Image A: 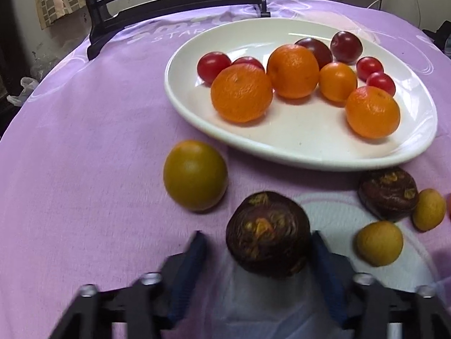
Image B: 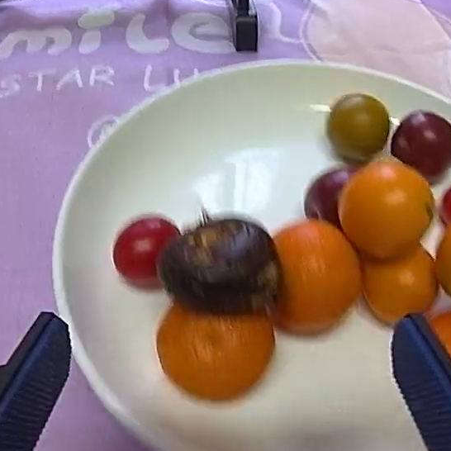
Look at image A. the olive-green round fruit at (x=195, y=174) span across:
4 centimeters
